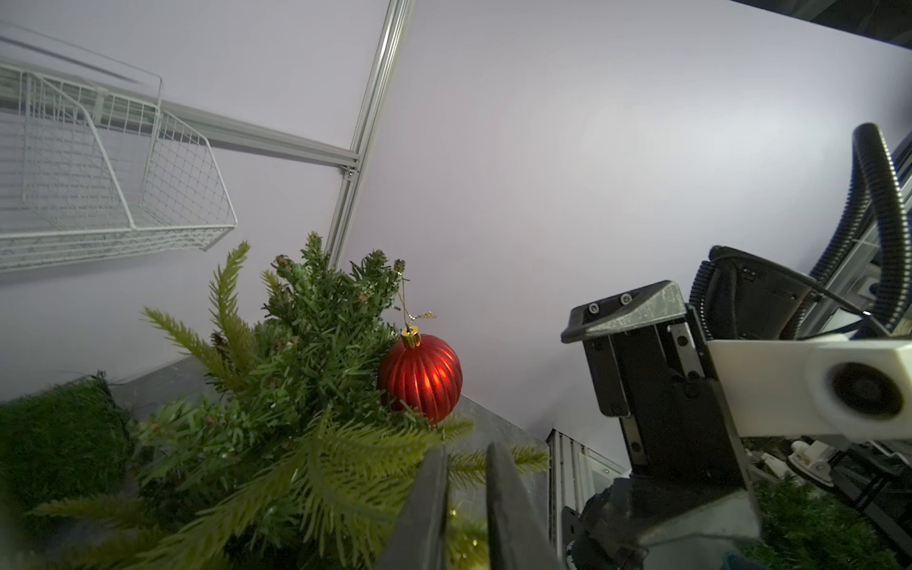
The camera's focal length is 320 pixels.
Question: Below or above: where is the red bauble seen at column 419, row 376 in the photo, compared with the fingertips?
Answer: above

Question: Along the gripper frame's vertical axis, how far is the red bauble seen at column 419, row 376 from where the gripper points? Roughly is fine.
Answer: down: 0.05 meters

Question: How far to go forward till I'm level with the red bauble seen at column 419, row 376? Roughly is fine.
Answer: 0.09 meters

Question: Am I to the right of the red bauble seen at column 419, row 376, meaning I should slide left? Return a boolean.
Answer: true

